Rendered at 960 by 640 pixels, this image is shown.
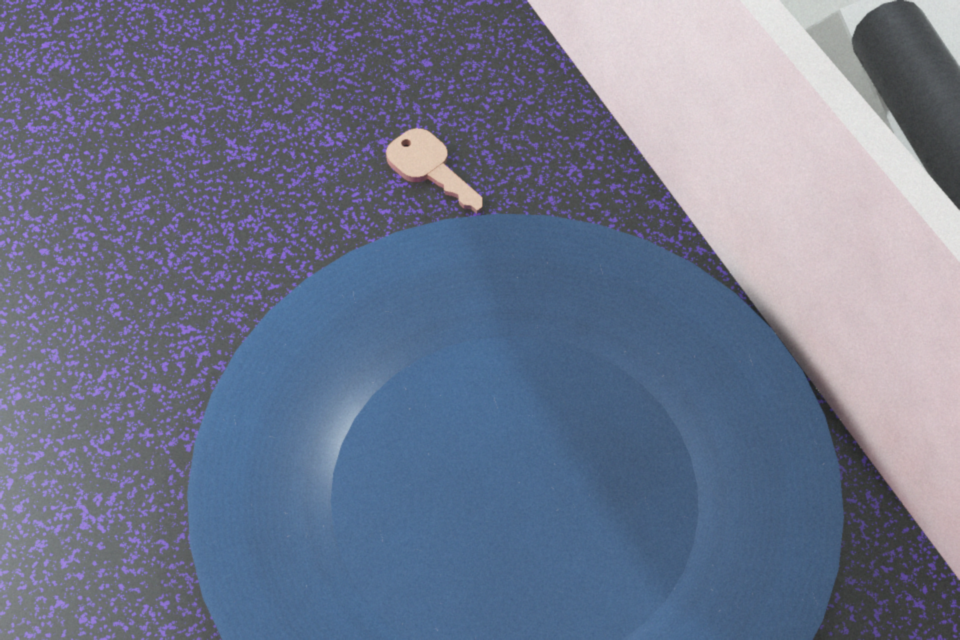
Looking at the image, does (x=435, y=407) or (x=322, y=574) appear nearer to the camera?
(x=322, y=574)

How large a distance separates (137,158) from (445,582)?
0.698ft

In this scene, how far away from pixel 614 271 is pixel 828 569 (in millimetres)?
132

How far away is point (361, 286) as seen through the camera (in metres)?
0.572

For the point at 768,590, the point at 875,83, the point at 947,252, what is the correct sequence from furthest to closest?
the point at 875,83, the point at 768,590, the point at 947,252

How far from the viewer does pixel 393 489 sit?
540mm

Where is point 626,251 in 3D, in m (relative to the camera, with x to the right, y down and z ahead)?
(0.053, -0.025, 0.580)

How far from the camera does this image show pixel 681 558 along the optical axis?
528 millimetres

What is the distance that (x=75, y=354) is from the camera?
1.874 feet

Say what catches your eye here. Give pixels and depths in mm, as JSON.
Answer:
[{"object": "plate", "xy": [514, 450], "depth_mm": 548}]

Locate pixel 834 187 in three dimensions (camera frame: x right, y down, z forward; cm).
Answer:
(11.0, -4.1, 49.7)

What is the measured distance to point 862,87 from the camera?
0.579 metres

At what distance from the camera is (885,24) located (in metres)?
0.550

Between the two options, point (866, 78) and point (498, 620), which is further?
point (866, 78)

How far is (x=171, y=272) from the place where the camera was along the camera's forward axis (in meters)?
0.590

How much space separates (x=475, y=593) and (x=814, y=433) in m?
0.126

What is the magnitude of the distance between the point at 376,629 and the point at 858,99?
22.2 centimetres

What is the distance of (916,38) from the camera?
542 millimetres
